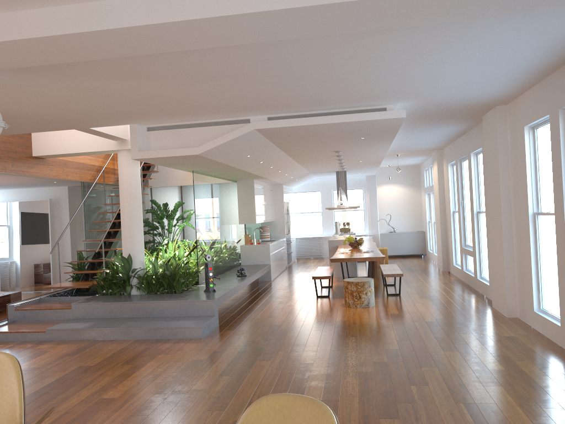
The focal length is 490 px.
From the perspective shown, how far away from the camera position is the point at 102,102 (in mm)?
4987

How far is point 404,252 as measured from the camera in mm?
14457

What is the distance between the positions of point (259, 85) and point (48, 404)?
3.34 m

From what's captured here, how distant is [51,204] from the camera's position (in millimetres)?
11072

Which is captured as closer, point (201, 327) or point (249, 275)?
point (201, 327)

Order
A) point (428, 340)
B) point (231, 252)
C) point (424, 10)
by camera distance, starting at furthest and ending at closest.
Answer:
point (231, 252) → point (428, 340) → point (424, 10)

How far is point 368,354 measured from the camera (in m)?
4.98

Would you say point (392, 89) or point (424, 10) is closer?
point (424, 10)

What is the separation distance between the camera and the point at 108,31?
2.94 meters

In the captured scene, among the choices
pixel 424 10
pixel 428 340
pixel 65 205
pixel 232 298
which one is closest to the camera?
pixel 424 10

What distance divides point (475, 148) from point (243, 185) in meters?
5.02

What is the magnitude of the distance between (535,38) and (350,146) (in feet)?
14.4

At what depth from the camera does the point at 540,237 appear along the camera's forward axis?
5.51 m

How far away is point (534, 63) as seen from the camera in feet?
14.4

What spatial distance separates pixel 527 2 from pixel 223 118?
3.93 m

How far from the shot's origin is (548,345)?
4.98 meters

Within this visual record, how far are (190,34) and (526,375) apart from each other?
12.5 ft

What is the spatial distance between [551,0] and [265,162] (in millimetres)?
6121

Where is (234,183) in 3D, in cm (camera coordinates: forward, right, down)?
(1082, -106, -64)

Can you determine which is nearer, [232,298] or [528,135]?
[528,135]

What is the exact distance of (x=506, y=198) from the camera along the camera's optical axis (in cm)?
625

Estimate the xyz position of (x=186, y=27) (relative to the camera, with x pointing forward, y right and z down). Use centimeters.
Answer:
(293, -57, -111)

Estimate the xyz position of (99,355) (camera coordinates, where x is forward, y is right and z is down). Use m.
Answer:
(5.49, -2.06, 1.61)
